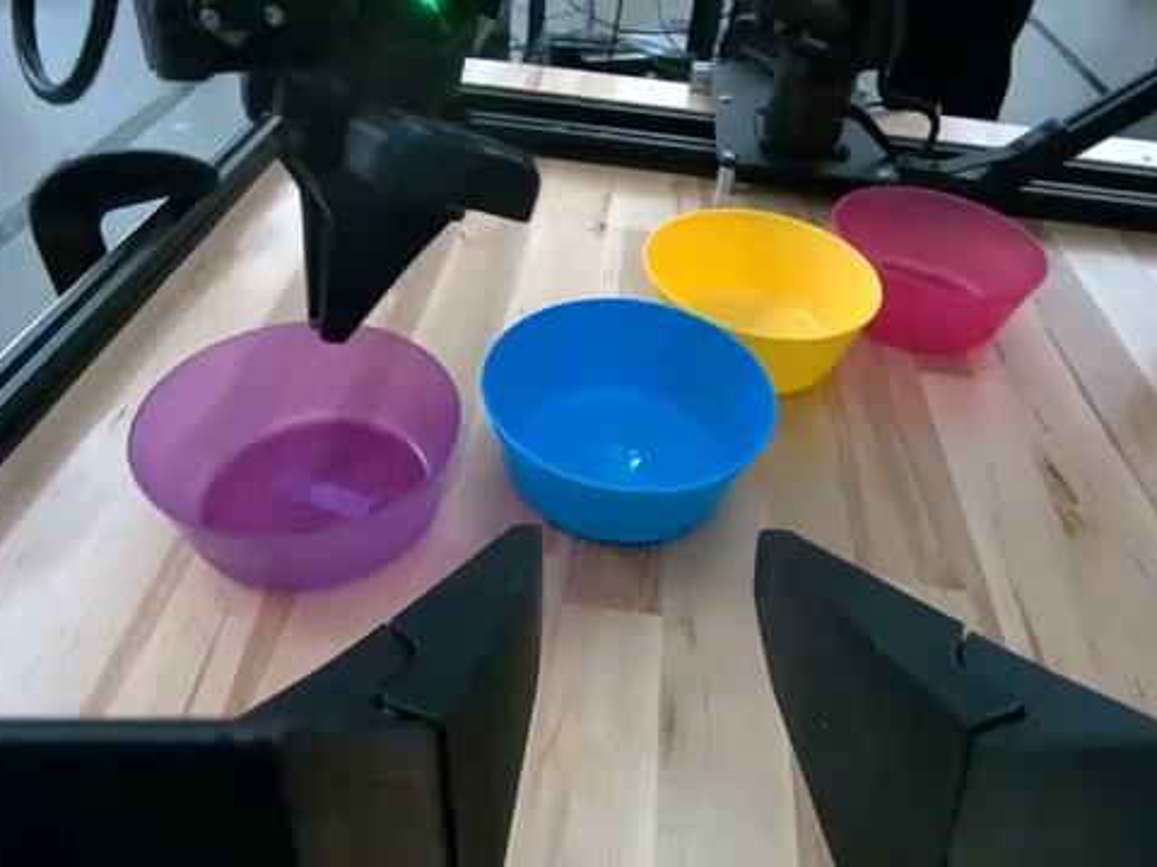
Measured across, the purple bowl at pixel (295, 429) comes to 118 mm.
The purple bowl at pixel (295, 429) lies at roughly 350 mm from the camera.
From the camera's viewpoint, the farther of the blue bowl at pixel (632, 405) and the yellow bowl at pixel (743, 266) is the yellow bowl.
